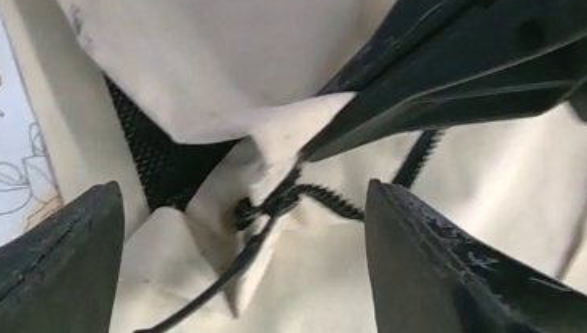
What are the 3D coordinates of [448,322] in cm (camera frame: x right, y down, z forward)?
(1.9, 1.9, 8.9)

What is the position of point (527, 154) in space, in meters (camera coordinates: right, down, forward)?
(0.106, -0.006, 0.321)

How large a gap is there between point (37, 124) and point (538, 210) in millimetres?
217

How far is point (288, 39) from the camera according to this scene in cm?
24.4

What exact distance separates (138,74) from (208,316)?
3.23 inches

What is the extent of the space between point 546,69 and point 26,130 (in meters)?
0.160

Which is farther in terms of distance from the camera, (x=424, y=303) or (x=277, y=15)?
(x=277, y=15)

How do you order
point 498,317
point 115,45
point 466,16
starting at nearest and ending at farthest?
point 498,317, point 466,16, point 115,45

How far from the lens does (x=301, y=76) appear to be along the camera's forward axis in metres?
0.239

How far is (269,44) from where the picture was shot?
241 millimetres

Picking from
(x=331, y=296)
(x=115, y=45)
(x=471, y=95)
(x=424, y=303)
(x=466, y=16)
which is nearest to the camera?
(x=424, y=303)

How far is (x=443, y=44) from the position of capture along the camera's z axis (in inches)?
6.63

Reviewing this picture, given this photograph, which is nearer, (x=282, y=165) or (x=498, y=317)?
(x=498, y=317)

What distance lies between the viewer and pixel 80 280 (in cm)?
11.3

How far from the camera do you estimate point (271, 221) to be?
0.681 feet

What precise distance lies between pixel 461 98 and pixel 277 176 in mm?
60

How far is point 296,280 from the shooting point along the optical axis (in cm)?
24.2

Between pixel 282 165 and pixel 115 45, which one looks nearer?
pixel 282 165

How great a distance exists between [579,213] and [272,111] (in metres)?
0.205

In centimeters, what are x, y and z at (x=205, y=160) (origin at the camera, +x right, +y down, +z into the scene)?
(-3.2, -0.2, 24.8)

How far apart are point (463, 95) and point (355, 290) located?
9.1 centimetres

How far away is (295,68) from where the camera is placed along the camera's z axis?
24.0 centimetres

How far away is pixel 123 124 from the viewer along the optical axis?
0.237 meters
